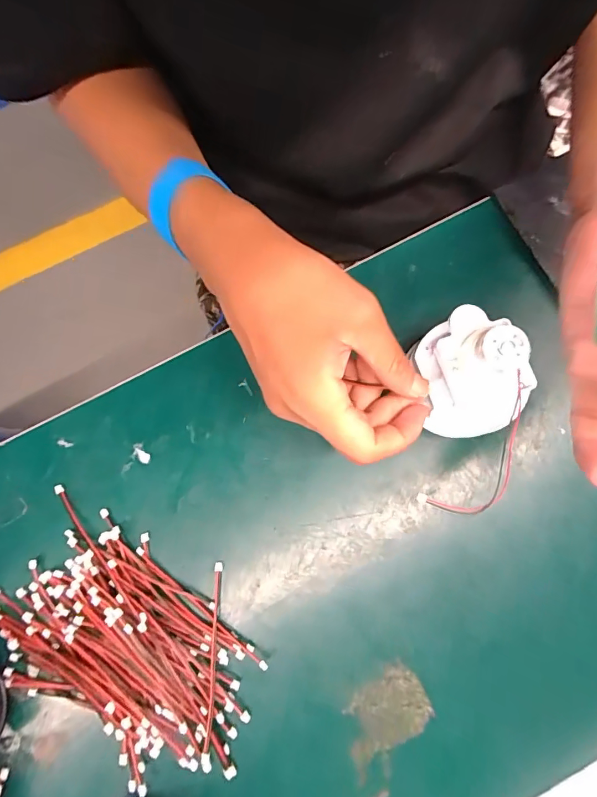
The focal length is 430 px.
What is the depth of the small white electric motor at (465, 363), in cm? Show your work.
Opposite edges: (471, 304), (471, 438)
Physical size ≈ 7.7 cm
Size in the image = 438 − 304 = 134 px
Depth = focal length × physical size ÷ size in the image = 430 × 7.7 ÷ 134 = 24.7 cm
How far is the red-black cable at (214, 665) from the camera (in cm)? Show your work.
Opposite edges: (219, 561), (206, 771)
Physical size ≈ 12.8 cm
Size in the image = √((219 − 206)² + (771 − 561)²) = 210 px
Depth = focal length × physical size ÷ size in the image = 430 × 12.8 ÷ 210 = 26.2 cm
